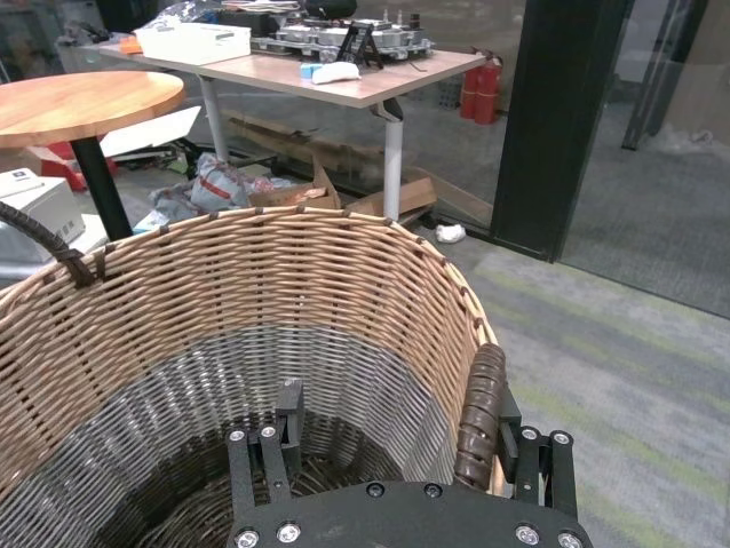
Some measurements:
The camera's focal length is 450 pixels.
(1) Is the camera more than 0.79 m away from the spot at pixel (492, 288)? True or false?
Solution: True.
(2) Which object, the spot at pixel (523, 241) or the spot at pixel (415, 522), has more distance to the camera?
Solution: The farther one is the spot at pixel (523, 241).
(3) Need to know if the spot at pixel (94, 492) is further from the camera than the spot at pixel (645, 477). True or false?
Solution: False.
